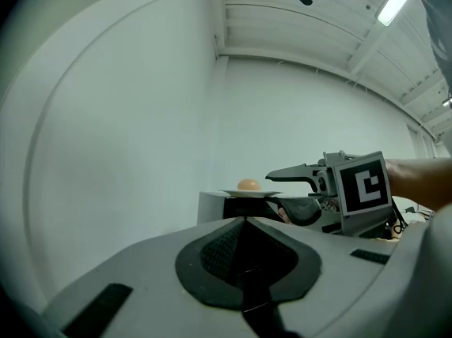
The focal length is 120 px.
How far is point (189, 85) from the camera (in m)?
0.74
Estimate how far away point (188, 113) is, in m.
0.78
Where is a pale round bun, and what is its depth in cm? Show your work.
Location: (247, 184)
Edges: (238, 184), (260, 185)
Size in the image = √((260 - 238)² + (185 - 184)²) = 22 px
Physical size ≈ 5.0 cm
Depth = focal length × physical size / size in the image = 120 × 5.0 / 22 = 27.3 cm
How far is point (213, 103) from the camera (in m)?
1.10
